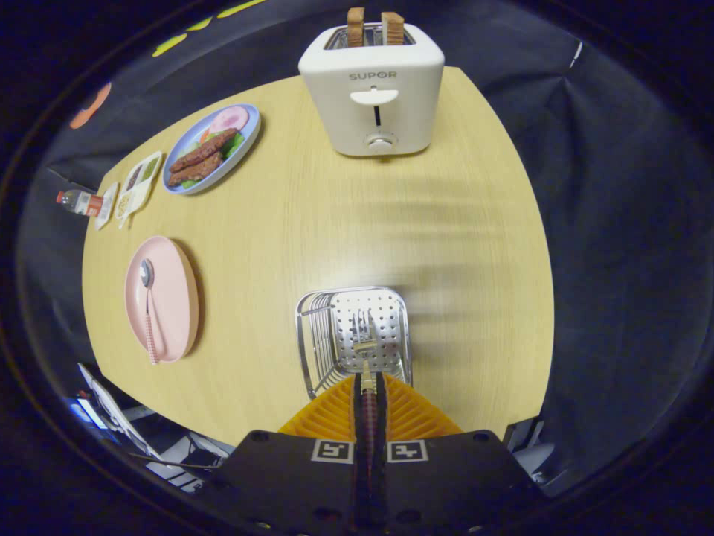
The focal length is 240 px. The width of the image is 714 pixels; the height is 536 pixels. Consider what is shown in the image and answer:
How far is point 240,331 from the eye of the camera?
270mm

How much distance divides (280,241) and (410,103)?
0.745ft

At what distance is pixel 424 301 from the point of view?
0.25 m

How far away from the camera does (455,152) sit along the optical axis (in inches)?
10.80

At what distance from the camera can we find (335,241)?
0.897 feet

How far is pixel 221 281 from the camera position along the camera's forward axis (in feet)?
0.93

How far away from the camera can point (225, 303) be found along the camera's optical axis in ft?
0.91

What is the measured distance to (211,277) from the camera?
285 mm

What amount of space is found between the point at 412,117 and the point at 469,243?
0.18 metres

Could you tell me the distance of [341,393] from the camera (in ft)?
0.37

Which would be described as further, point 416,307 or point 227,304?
point 227,304

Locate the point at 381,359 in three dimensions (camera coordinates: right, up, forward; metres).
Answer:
(0.025, -0.113, 0.242)

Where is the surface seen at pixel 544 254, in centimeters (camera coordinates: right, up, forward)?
(24.3, 2.2, 24.4)

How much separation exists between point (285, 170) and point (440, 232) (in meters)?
0.23

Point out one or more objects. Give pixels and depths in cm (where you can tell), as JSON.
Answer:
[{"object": "wire cutlery holder", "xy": [312, 335]}, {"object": "fork", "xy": [364, 339], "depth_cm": 24.6}]

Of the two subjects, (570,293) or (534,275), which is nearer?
(534,275)

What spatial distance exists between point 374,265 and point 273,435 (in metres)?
0.22
